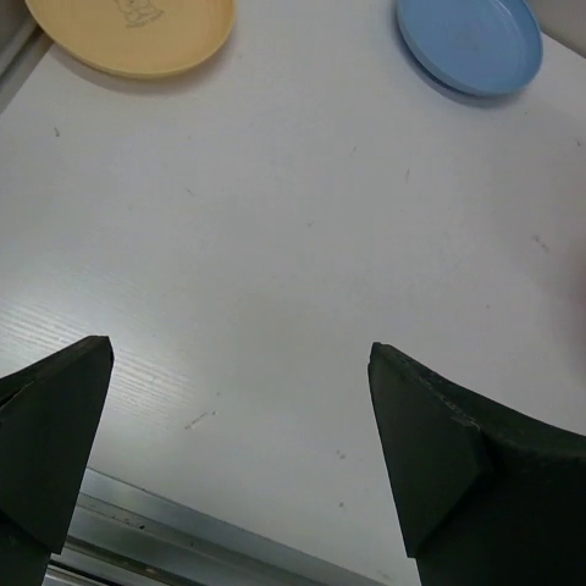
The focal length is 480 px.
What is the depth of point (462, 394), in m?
0.10
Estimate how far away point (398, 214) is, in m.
0.49
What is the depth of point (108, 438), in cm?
36.4
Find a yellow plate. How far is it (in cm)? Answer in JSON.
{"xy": [143, 39], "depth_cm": 46.1}
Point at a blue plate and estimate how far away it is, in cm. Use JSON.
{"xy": [480, 45], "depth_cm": 58.4}
